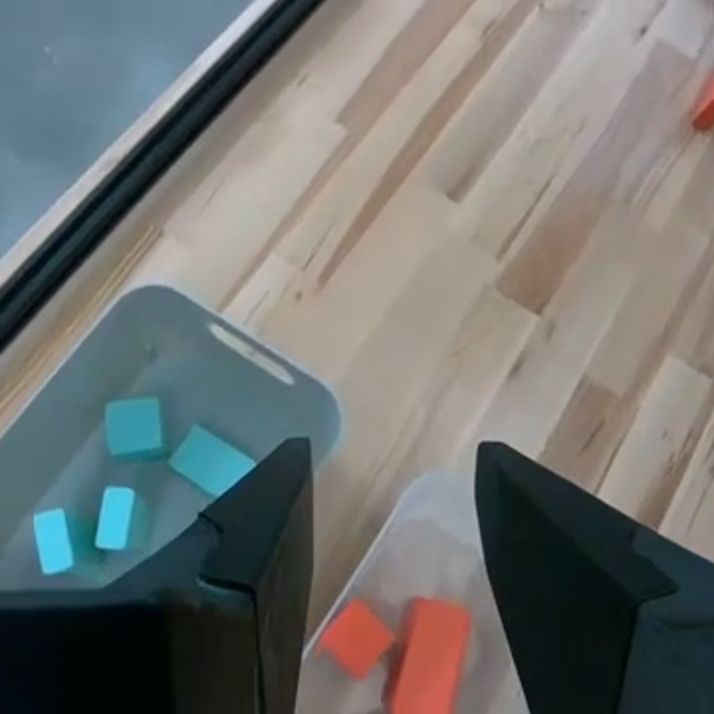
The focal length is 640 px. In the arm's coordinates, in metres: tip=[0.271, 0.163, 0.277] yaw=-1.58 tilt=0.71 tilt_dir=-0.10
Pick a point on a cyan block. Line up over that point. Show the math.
Cyan block: at (123, 508)
Going straight down, the gripper lands at: (335, 566)
Offset right in the picture ≈ -0.110 m
Offset up in the picture ≈ 0.024 m
Picture right, in the arm's axes = (cos(yaw), sin(yaw)) = (cos(-1.58), sin(-1.58)) = (-0.009, -1.000)
Picture up, in the arm's axes = (-sin(yaw), cos(yaw)) = (1.000, -0.009)
Move = offset right × picture right + offset up × picture up = -0.110 × (-0.009, -1.000) + 0.024 × (1.000, -0.009) = (0.025, 0.110) m
Target = tip + move = (0.271, 0.163) + (0.025, 0.110) = (0.296, 0.273) m
Distance to move = √(0.025² + 0.110²) = 0.113 m
Lined up before the move (within 0.02 m)? 0.113 ≥ 0.02, so no
